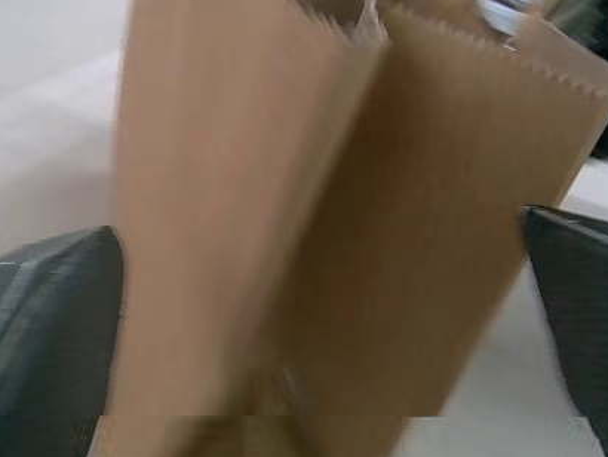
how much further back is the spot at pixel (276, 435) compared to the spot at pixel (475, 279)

About 0.035 meters.

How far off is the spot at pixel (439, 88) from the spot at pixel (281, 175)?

About 0.031 meters.

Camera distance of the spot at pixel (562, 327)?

About 0.092 meters.

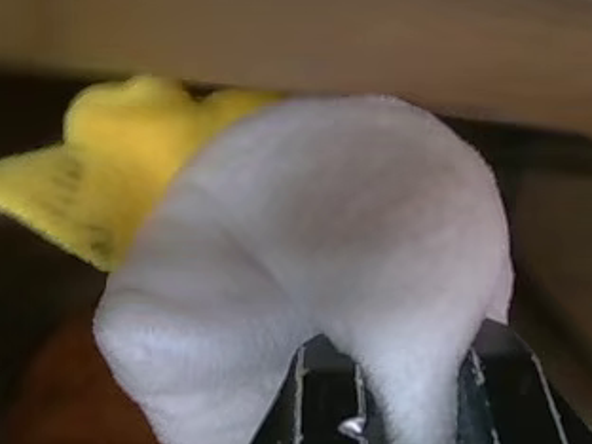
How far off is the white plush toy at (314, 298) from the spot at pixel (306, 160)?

About 0.018 meters.

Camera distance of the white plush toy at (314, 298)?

About 0.087 meters.

